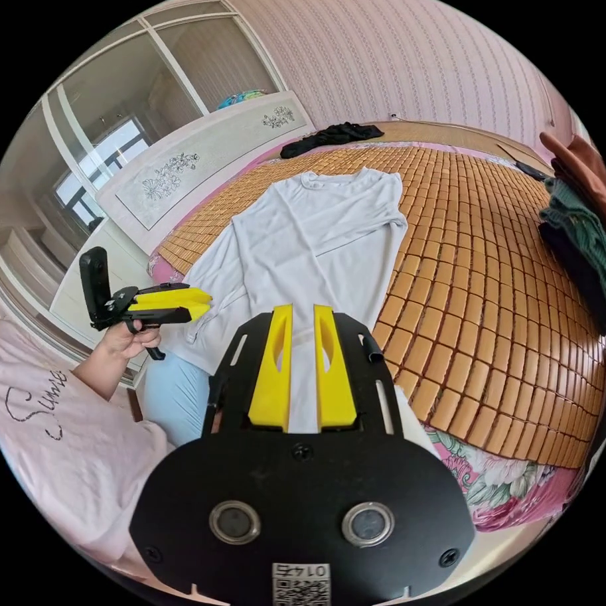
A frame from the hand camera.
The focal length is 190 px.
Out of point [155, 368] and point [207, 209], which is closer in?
Point [155, 368] is closer to the camera.

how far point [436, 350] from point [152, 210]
134.3 centimeters

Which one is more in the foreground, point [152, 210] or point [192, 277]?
Point [192, 277] is nearer the lens.

